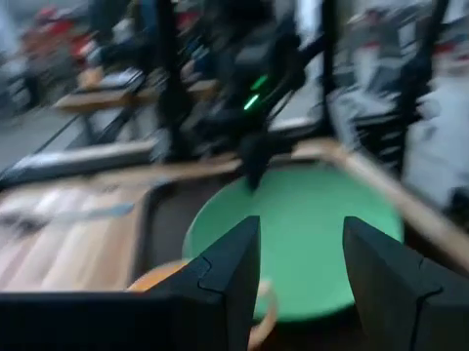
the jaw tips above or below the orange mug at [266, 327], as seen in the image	Above
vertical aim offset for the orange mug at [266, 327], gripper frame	Down by 15.6 cm
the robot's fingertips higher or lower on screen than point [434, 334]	Higher
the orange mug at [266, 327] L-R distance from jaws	Left by 2.0 cm
